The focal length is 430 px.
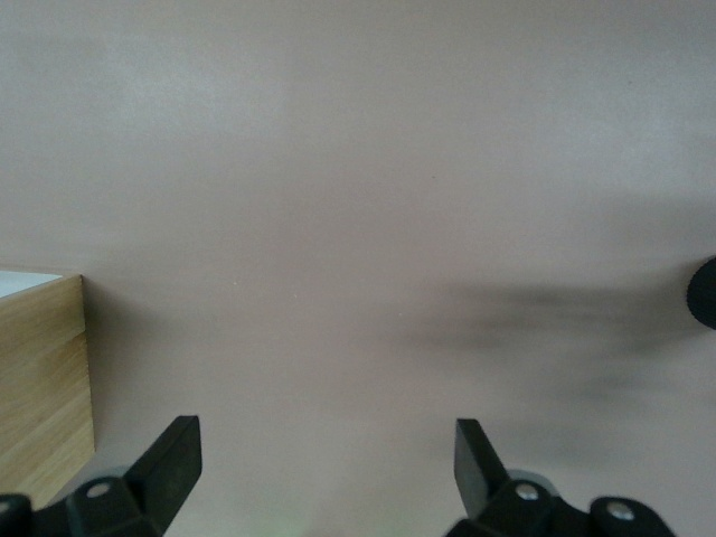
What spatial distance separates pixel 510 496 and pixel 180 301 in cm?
51.4

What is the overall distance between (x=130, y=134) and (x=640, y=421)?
73.8 cm

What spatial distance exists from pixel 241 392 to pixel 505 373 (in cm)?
34.7

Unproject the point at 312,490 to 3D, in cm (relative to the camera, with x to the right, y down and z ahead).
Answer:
(-6.8, 30.9, 60.4)

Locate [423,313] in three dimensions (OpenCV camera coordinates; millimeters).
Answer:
(78, 55, 544)

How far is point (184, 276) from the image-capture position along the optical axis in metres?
0.539

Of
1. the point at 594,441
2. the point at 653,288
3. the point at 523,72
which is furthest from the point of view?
the point at 594,441

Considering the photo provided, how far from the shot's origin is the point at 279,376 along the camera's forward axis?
0.566 metres

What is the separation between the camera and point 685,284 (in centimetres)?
53.0

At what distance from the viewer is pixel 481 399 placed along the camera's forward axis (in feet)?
1.864

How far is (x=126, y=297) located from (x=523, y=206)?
502mm

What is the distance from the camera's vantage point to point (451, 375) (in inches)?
22.09

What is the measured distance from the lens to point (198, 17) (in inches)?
18.66

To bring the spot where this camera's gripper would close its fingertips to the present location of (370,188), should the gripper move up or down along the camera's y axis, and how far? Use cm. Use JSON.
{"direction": "up", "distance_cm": 15.6}

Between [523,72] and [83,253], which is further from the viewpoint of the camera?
[83,253]

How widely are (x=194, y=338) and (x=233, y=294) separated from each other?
8.0 centimetres

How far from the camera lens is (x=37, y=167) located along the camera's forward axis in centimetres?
51.2

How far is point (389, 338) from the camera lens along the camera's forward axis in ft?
1.811

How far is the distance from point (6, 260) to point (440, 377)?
0.569 meters

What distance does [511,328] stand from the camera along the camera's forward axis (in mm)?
546

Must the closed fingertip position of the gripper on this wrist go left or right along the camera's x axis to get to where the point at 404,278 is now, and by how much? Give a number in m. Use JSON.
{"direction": "right", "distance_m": 0.064}

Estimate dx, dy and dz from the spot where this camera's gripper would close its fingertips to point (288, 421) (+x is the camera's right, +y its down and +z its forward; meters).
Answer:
(-0.087, 0.143, 0.417)

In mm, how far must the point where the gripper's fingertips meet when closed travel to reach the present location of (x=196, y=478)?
61

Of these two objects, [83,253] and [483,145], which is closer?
[483,145]

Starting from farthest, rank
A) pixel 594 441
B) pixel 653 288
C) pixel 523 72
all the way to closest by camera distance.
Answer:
pixel 594 441 → pixel 653 288 → pixel 523 72

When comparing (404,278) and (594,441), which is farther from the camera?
(594,441)

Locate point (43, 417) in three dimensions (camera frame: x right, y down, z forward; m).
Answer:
(-0.364, 0.169, 0.491)
